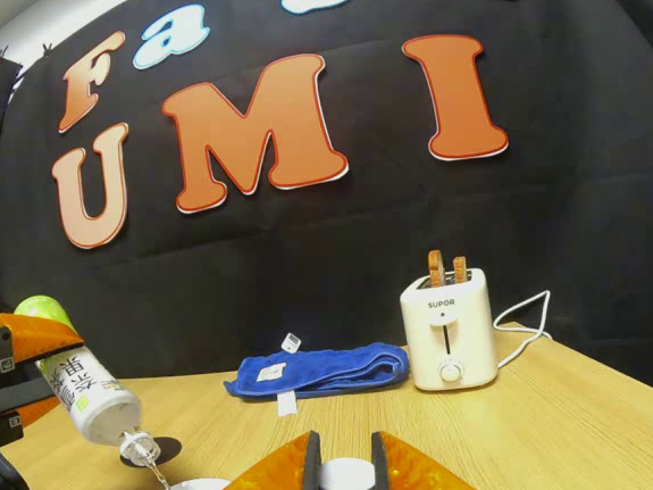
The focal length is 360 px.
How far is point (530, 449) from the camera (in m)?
0.247
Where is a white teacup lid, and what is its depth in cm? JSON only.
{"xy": [349, 474], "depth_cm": 11.4}
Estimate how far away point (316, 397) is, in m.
0.498
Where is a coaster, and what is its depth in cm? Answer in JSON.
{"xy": [172, 447], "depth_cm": 37.8}
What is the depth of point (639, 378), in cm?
52.2
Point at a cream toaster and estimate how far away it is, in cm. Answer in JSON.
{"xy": [450, 329], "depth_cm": 41.1}
